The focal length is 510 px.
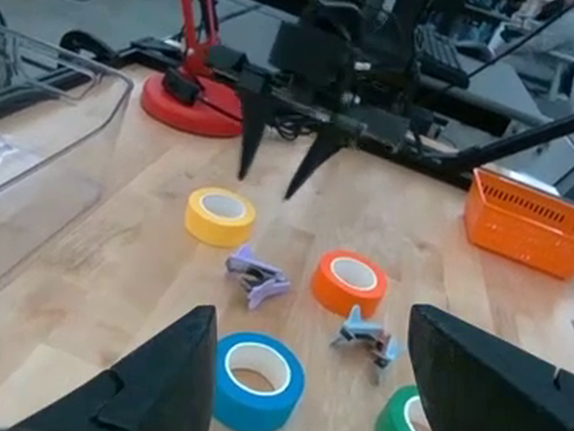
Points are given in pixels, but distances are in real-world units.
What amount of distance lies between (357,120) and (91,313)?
24.6 cm

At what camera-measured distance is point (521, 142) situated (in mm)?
740

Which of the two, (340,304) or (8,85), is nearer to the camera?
(340,304)

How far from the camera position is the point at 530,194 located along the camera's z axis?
68.1cm

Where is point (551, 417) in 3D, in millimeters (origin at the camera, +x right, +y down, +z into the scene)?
(32, 24, 62)

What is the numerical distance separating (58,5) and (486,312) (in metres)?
4.067

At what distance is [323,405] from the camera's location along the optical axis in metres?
0.340

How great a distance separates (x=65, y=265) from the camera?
372mm

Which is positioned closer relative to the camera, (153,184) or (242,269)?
(242,269)

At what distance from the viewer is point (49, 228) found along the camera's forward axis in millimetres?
400

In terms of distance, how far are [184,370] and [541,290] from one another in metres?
0.588

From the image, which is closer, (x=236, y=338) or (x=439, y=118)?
(x=236, y=338)

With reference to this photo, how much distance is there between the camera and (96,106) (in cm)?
61.0

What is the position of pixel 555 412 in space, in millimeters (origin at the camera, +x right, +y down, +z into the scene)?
(33, 24, 62)

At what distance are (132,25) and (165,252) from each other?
3824 mm

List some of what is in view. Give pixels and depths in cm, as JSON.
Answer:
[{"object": "yellow roll", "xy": [217, 216], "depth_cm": 45.2}]

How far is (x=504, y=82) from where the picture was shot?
1243mm

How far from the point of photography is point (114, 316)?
0.345 m
